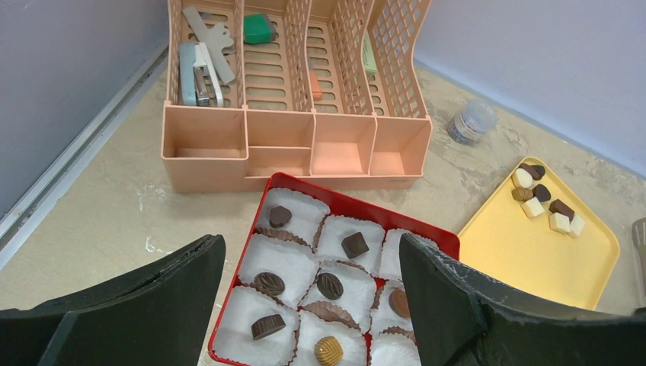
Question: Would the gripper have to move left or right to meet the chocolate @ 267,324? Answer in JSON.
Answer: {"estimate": "left"}

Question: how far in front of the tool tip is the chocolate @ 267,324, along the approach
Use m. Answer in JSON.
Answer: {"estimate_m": 0.043}

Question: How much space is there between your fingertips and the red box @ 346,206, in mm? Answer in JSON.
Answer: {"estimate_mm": 260}

